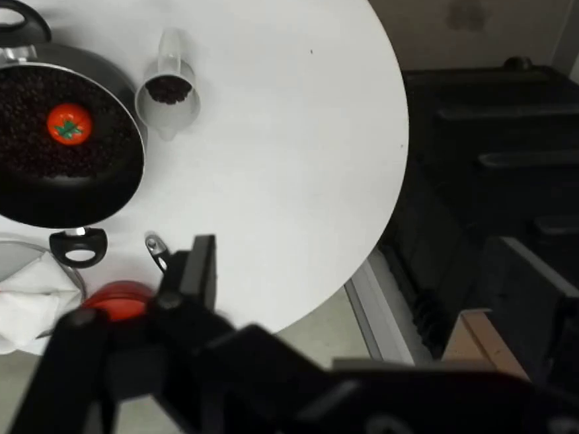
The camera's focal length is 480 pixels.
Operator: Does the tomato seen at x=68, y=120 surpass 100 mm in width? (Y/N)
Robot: N.
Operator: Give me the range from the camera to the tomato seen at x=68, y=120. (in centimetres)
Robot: About 66.9 cm.
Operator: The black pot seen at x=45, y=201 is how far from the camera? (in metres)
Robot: About 0.728 m.
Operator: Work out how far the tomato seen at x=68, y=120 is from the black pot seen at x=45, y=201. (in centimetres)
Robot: About 13.9 cm.
